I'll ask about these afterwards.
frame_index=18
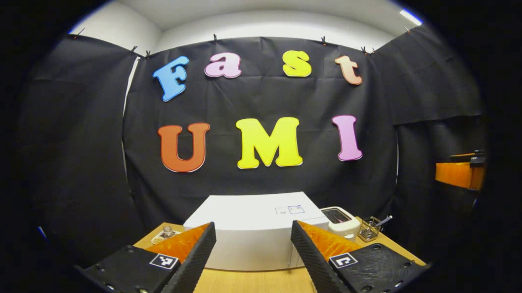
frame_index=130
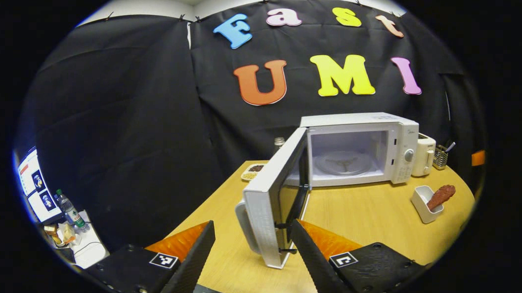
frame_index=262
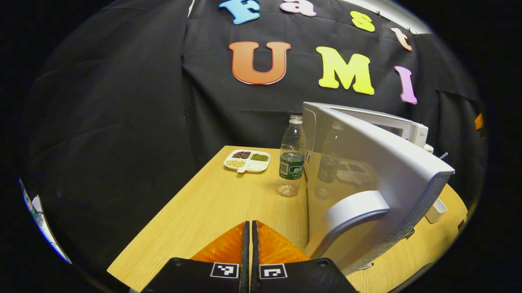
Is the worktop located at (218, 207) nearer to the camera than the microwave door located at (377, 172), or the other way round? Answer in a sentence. Measured from the camera, the closer of the microwave door located at (377, 172) and the worktop located at (218, 207) is the microwave door.
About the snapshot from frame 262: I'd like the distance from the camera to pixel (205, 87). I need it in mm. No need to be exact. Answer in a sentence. Along the camera's viewing axis, pixel (205, 87) is 696 mm out.
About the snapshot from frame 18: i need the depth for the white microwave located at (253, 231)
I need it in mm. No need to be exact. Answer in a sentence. The camera is separated from the white microwave located at (253, 231) by 332 mm.
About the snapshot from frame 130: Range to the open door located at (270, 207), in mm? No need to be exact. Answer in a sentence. The estimated depth of the open door located at (270, 207) from the camera is 170 mm.
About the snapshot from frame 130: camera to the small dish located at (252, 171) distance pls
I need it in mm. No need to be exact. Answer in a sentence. The distance between the lens and the small dish located at (252, 171) is 709 mm.
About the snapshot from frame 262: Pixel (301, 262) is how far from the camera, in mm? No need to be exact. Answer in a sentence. Pixel (301, 262) appears at a camera distance of 61 mm.
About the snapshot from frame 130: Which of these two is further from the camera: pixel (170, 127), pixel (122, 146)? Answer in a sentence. From the camera's viewpoint, the farther of pixel (170, 127) and pixel (122, 146) is pixel (170, 127).
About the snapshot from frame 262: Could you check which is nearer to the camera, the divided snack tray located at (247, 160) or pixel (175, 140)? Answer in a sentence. Of the two, the divided snack tray located at (247, 160) and pixel (175, 140), the one nearest the camera is the divided snack tray located at (247, 160).
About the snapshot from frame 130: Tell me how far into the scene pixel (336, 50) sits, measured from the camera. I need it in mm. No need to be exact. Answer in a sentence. The distance from the camera to pixel (336, 50) is 673 mm.
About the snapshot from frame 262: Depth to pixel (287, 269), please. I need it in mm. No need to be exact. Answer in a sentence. The estimated depth of pixel (287, 269) from the camera is 56 mm.
